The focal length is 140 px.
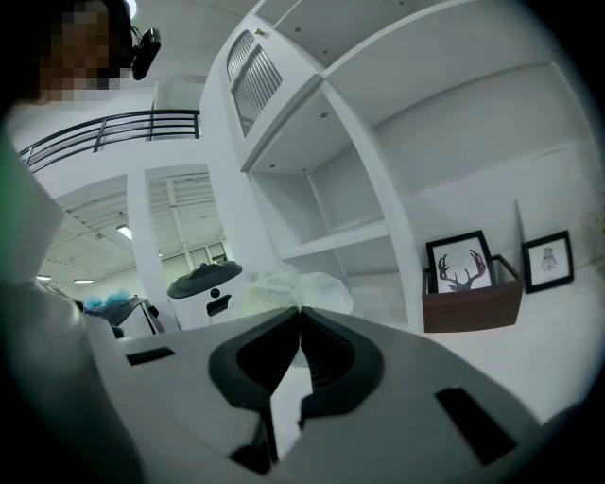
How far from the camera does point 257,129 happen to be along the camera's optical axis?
10.39 inches

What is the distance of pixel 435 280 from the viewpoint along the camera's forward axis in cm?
25.7

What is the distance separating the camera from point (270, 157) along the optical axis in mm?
318

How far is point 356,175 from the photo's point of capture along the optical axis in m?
0.39

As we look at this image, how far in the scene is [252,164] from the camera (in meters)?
0.34

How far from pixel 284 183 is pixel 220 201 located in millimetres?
1275

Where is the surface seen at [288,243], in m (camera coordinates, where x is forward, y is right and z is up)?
(0.377, -0.040, -0.008)

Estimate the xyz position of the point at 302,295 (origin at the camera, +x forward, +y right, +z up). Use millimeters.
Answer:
(111, -2, -44)

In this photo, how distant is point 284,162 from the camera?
360mm

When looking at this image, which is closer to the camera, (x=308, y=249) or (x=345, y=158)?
(x=308, y=249)

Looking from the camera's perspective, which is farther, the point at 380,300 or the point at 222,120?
the point at 222,120

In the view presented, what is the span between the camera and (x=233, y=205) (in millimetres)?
1105

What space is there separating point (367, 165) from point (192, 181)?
271.5 centimetres

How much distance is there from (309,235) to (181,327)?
91.1 cm

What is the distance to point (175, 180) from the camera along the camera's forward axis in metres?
1.63

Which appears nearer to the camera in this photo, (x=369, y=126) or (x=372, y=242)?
(x=369, y=126)

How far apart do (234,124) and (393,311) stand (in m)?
0.69

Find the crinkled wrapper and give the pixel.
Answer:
(284, 289)
